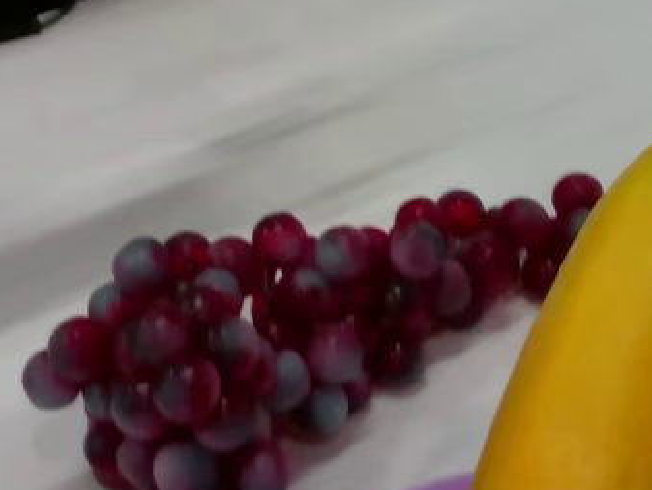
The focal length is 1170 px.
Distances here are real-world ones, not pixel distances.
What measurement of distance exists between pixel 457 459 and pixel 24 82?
0.37m

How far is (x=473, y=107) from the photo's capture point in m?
0.54

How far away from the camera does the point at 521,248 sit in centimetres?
41.8

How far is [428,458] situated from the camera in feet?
1.19

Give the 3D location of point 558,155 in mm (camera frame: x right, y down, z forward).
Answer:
(97, -38, 494)

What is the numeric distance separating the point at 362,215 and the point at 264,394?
0.16m

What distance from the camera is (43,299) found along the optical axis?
0.46 meters

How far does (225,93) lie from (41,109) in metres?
0.10

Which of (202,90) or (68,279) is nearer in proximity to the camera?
(68,279)

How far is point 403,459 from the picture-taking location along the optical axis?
0.36m

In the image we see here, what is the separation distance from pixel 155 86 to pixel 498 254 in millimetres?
261

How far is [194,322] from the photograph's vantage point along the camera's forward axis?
0.32 metres

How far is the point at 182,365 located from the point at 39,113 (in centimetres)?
32.2

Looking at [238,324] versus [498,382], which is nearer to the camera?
[238,324]

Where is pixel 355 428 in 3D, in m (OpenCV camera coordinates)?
(0.009, 0.058, 0.378)

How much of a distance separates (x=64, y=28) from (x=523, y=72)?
285mm

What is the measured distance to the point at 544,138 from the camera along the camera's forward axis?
0.51 m

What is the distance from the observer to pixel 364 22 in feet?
2.09

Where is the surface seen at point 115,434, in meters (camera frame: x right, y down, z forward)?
(-0.062, 0.056, 0.347)

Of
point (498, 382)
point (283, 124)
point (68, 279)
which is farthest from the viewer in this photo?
point (283, 124)

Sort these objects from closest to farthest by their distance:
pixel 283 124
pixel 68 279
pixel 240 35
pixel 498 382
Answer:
pixel 498 382 → pixel 68 279 → pixel 283 124 → pixel 240 35

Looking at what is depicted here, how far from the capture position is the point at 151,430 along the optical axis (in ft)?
1.05

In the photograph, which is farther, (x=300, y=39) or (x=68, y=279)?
(x=300, y=39)
